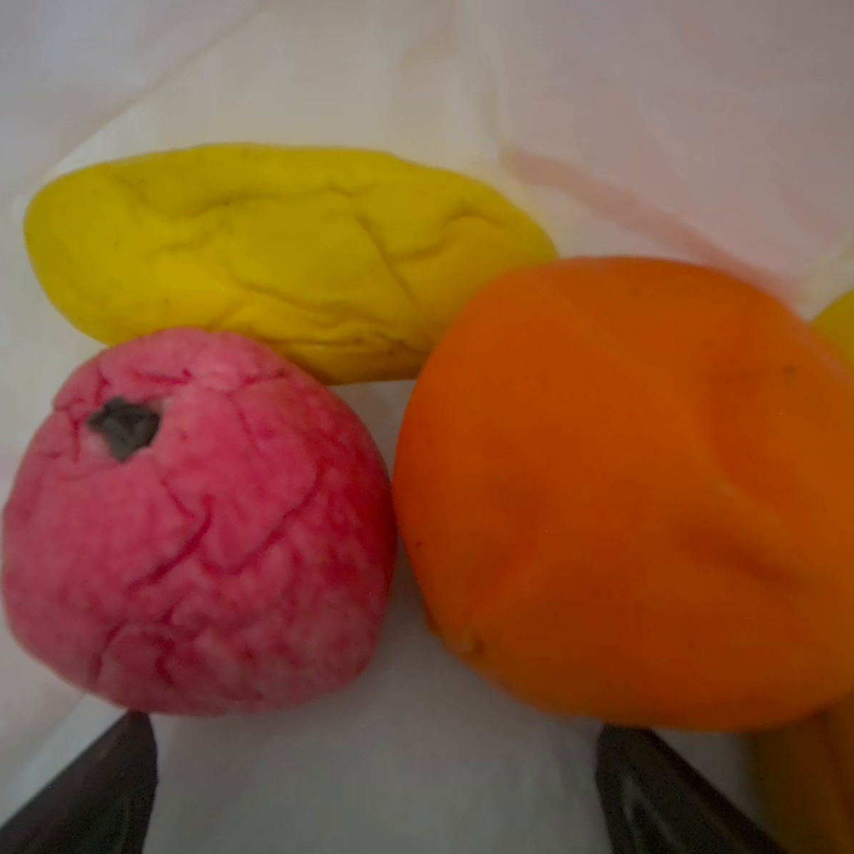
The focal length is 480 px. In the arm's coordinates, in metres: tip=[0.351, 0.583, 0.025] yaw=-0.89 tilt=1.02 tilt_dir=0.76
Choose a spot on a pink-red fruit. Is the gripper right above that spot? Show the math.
Pink-red fruit: pixel (199, 531)
Going straight down, the gripper lands at: (376, 738)
Gap right in the image ≈ -0.019 m
Gap up in the image ≈ 0.022 m
Image right, in the arm's axes = (cos(yaw), sin(yaw)) = (cos(-0.89), sin(-0.89)) = (0.629, -0.777)
Image up, in the arm's axes = (-sin(yaw), cos(yaw)) = (0.777, 0.629)
Move = gap right * image right + gap up * image up = -0.019 * (0.629, -0.777) + 0.022 * (0.777, 0.629) = (0.005, 0.029) m
Goal = tip + move = (0.351, 0.583) + (0.005, 0.029) = (0.356, 0.612) m
Distance to move = sqrt(0.005^2 + 0.029^2) = 0.029 m
Lined up (within 0.02 m)? 0.029 >= 0.02, so no
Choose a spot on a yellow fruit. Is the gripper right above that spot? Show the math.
Yellow fruit: pixel (289, 254)
Going straight down, the gripper lands at: (376, 738)
Gap right in the image ≈ -0.012 m
Gap up in the image ≈ 0.083 m
Image right, in the arm's axes = (cos(yaw), sin(yaw)) = (cos(-0.89), sin(-0.89)) = (0.629, -0.777)
Image up, in the arm's axes = (-sin(yaw), cos(yaw)) = (0.777, 0.629)
Move = gap right * image right + gap up * image up = -0.012 * (0.629, -0.777) + 0.083 * (0.777, 0.629) = (0.057, 0.062) m
Goal = tip + move = (0.351, 0.583) + (0.057, 0.062) = (0.408, 0.645) m
Distance to move = sqrt(0.057^2 + 0.062^2) = 0.084 m
Lined up (within 0.02 m)? 0.084 >= 0.02, so no
